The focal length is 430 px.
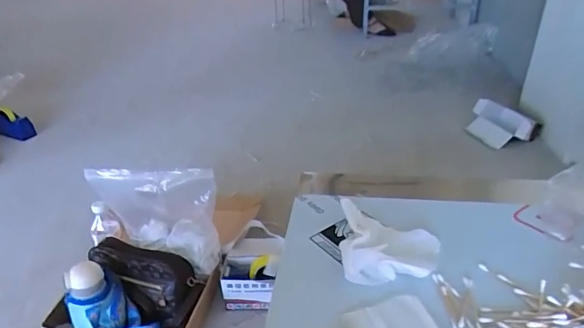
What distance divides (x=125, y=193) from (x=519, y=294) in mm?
787

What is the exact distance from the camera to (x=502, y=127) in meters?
1.610

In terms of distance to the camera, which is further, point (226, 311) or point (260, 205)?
point (260, 205)

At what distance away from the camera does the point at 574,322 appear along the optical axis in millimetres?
386

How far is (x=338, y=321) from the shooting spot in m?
0.427

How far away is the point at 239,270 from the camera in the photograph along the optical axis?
1.009 metres

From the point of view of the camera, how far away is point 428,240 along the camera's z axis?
515 millimetres

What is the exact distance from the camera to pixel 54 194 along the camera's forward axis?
6.145 feet

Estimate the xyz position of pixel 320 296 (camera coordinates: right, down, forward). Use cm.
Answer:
(3.0, 14.3, 45.9)

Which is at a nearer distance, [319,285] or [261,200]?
[319,285]

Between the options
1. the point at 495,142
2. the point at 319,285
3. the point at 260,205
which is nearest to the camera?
the point at 319,285

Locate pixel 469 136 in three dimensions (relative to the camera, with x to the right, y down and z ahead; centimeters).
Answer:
(71.7, -11.0, 172.3)

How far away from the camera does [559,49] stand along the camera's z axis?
155.1 centimetres

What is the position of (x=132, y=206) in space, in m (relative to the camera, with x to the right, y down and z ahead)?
(-0.367, 0.099, 0.976)

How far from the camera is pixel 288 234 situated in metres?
0.547

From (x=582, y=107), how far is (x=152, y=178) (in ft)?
4.509

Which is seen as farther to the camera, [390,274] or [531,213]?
[531,213]

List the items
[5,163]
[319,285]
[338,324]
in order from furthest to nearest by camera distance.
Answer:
[5,163] → [319,285] → [338,324]

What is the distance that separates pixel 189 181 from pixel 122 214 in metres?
0.222

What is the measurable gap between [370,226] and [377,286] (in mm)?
89

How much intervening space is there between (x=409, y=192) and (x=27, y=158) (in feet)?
6.002

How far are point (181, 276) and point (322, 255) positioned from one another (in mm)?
522

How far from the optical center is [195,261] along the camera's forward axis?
100.0 cm
